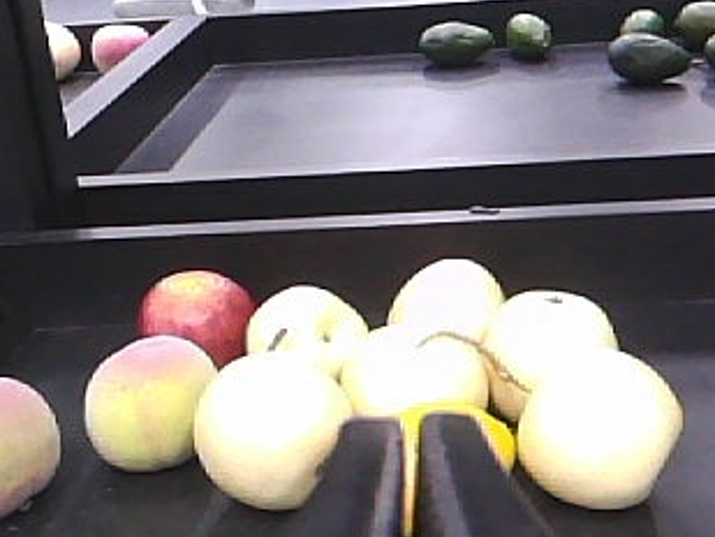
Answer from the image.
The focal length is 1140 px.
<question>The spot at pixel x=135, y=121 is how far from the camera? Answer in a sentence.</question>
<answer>The spot at pixel x=135, y=121 sits 123.2 cm from the camera.</answer>
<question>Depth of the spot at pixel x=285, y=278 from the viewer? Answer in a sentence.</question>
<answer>The depth at the spot at pixel x=285, y=278 is 82.1 cm.</answer>
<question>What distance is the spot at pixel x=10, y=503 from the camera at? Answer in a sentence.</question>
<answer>By my estimate, the spot at pixel x=10, y=503 is 62.8 cm from the camera.</answer>
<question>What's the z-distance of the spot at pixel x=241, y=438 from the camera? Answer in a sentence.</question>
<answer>In camera coordinates, the spot at pixel x=241, y=438 has a depth of 58.8 cm.</answer>
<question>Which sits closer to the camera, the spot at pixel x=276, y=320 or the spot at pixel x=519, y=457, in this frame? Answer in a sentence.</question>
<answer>Of the spot at pixel x=519, y=457 and the spot at pixel x=276, y=320, the one nearer the lens is the spot at pixel x=519, y=457.</answer>
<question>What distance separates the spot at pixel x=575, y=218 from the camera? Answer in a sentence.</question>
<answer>The camera sees the spot at pixel x=575, y=218 at a depth of 78.4 cm.</answer>
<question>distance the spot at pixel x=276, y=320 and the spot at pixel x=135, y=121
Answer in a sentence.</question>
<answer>Measured in 3D, the distance from the spot at pixel x=276, y=320 to the spot at pixel x=135, y=121 is 60.8 cm.</answer>
